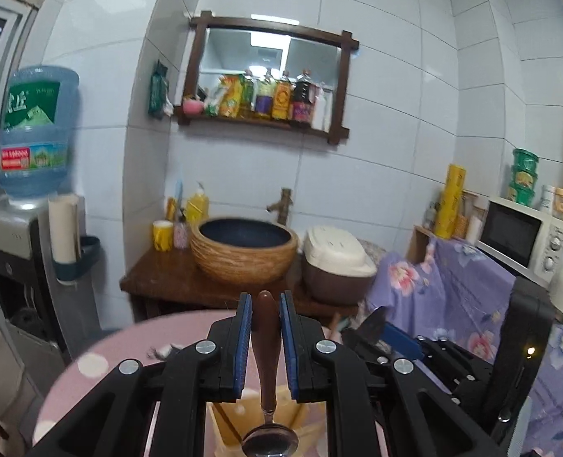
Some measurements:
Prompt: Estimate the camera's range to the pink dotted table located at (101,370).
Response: 13.5in

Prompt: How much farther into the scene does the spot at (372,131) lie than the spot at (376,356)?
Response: 36.3in

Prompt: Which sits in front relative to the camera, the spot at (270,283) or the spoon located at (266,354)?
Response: The spoon located at (266,354)

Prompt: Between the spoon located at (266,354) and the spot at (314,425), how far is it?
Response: 7.8in

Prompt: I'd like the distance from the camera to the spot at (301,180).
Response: 43.7in

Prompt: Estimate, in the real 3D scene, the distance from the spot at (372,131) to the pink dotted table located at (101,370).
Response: 51.3in

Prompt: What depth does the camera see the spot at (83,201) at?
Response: 25.1in

